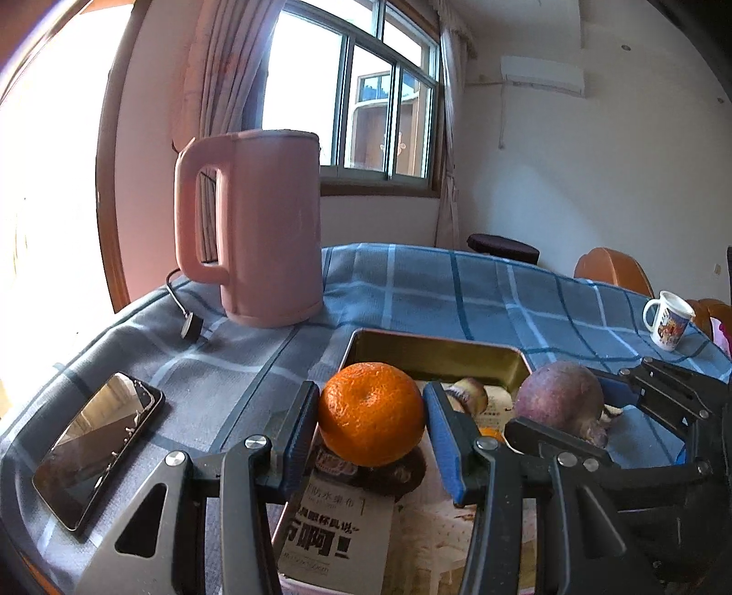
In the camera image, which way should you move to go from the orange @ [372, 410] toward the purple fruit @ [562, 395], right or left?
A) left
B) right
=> B
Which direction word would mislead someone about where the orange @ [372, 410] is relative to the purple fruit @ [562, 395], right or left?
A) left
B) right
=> B
